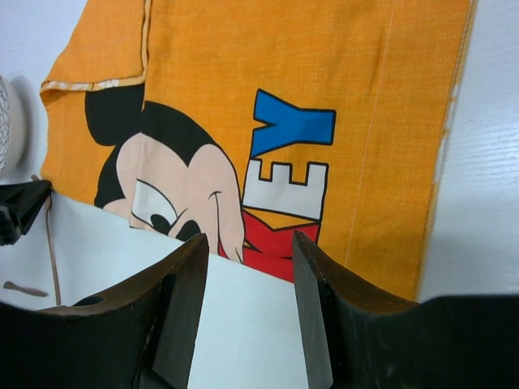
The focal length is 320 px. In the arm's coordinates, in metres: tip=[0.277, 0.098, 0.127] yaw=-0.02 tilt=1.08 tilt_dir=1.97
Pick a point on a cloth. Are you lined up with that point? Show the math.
Cloth: at (246, 123)
Going straight down, the gripper lands at: (337, 229)
Gap right in the image ≈ -0.076 m
Gap up in the image ≈ 0.088 m
Image right, in the arm's axes = (cos(yaw), sin(yaw)) = (cos(-0.02), sin(-0.02)) = (1.000, -0.020)
Image up, in the arm's axes = (-sin(yaw), cos(yaw)) = (0.020, 1.000)
Move = gap right · image right + gap up · image up = -0.076 · (1.000, -0.020) + 0.088 · (0.020, 1.000) = (-0.074, 0.090) m
New position = tip + move = (0.277, 0.098) + (-0.074, 0.090) = (0.203, 0.188) m
Length of the move = √((-0.074)² + 0.090²) = 0.117 m
Lined up (within 0.02 m)? 0.117 ≥ 0.02, so no
